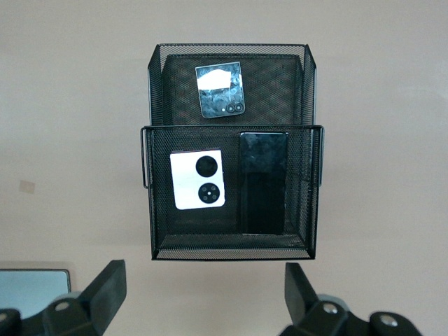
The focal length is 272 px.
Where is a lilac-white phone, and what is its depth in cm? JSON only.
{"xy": [199, 179], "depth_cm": 39.7}
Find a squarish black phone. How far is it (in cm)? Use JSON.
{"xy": [220, 89], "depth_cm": 43.8}
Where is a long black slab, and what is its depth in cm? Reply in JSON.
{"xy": [264, 182], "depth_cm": 40.5}
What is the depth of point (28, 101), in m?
0.518
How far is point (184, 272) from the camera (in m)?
0.569
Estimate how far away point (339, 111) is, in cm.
52.4
